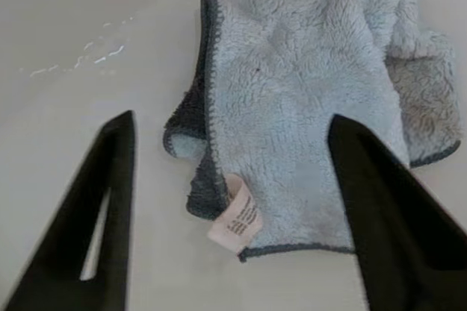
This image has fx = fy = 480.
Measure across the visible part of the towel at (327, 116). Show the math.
Real size ≈ 15.5 cm
Edge pixels: (163, 135), (457, 102)
Size in the image = √((457 − 163)² + (135 − 102)²) = 296 px
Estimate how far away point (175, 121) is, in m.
0.26
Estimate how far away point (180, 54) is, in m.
0.28
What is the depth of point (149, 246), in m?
0.29
